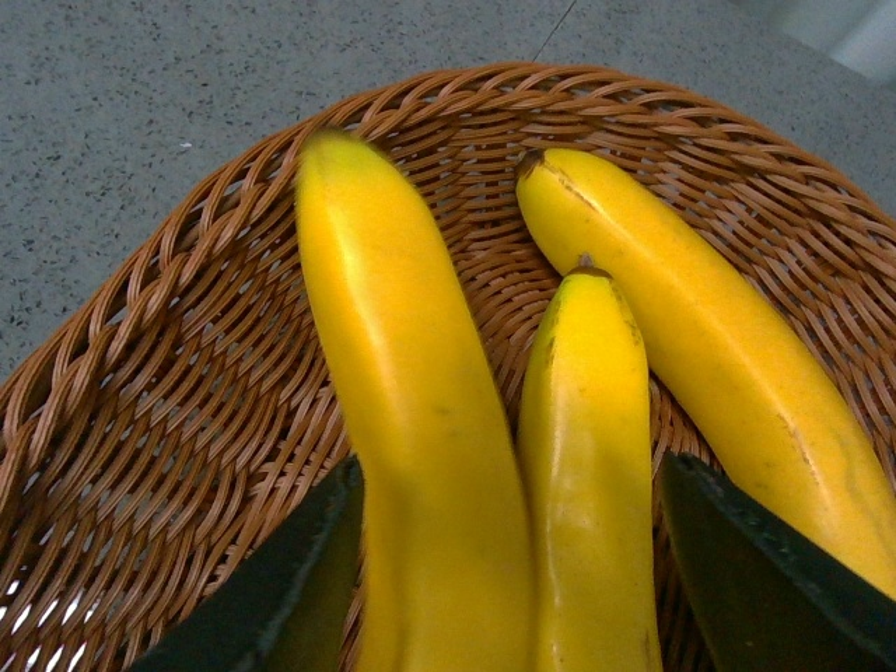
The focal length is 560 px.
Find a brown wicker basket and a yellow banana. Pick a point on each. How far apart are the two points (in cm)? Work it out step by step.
Brown wicker basket: pixel (172, 423), depth: about 14.3 cm
Yellow banana: pixel (450, 577), depth: about 11.3 cm
Offset in the image plane: about 7.6 cm
Depth offset = 14.3 - 11.3 = 3.0 cm
Straight-line distance = sqrt(offset in the image plane^2 + depth offset^2) = sqrt(7.6^2 + 3.0^2) = 8.2 cm
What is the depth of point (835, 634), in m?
0.063
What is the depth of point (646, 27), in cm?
30.2
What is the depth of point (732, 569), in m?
0.080
